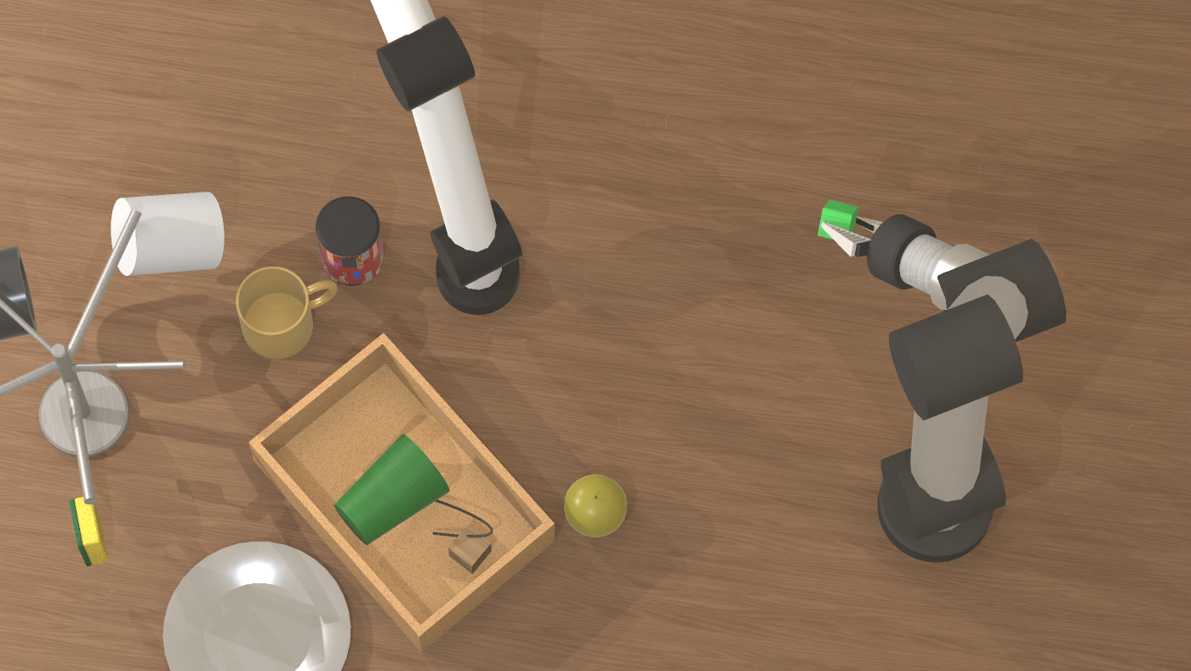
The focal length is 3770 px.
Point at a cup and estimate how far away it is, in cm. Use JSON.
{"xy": [391, 490], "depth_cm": 424.0}
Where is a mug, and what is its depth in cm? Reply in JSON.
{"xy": [170, 233], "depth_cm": 424.9}
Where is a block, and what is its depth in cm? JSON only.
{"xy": [470, 549], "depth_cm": 428.3}
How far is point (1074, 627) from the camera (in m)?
4.30
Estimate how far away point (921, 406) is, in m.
3.94
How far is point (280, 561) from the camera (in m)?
4.30
